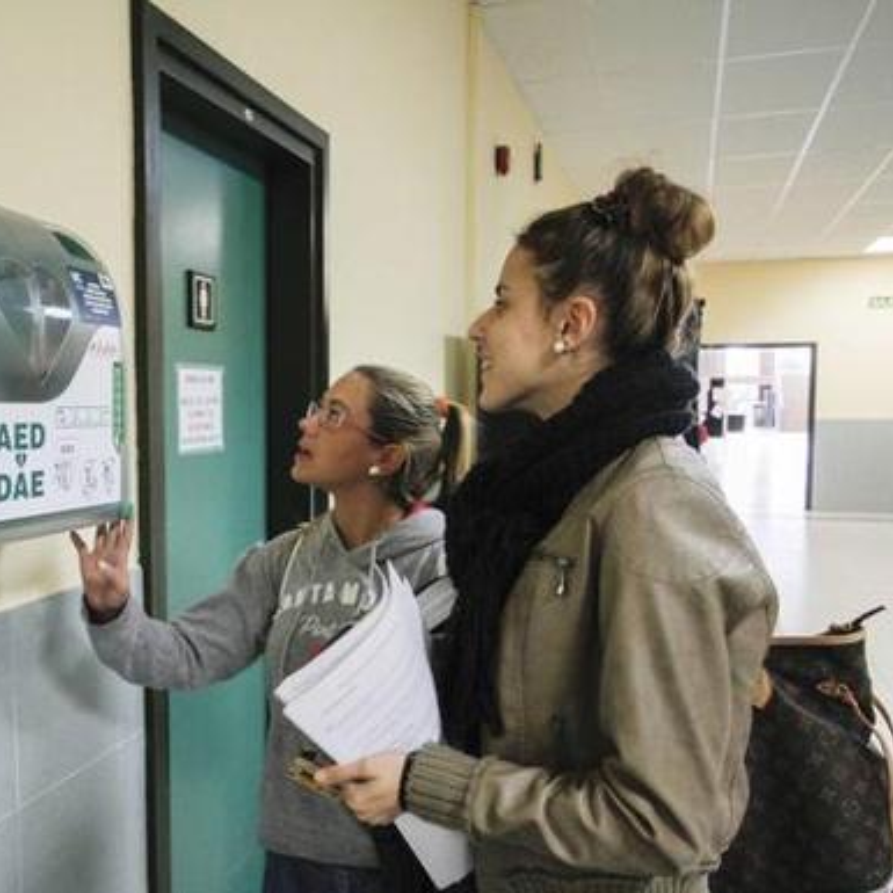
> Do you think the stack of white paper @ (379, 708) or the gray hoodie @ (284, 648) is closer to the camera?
The stack of white paper is closer.
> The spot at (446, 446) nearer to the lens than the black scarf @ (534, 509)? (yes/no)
no
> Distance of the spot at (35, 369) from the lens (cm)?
Close to 147.3 cm.
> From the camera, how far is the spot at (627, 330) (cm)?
144.2 cm or so.
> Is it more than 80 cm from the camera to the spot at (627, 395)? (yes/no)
yes
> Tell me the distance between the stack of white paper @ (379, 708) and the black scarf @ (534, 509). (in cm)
The distance is about 29.5 cm.
